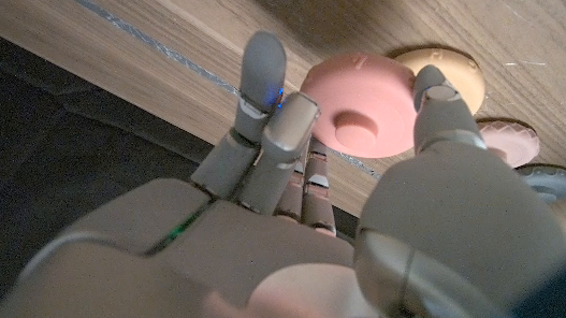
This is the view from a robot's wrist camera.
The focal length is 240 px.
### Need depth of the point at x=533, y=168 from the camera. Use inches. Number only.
9.2

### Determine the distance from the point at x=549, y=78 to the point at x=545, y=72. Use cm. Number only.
0.8

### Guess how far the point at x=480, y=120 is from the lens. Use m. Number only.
0.213

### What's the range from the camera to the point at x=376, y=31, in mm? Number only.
182

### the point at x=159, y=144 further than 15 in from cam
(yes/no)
yes

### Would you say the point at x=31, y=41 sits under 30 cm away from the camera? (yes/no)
no

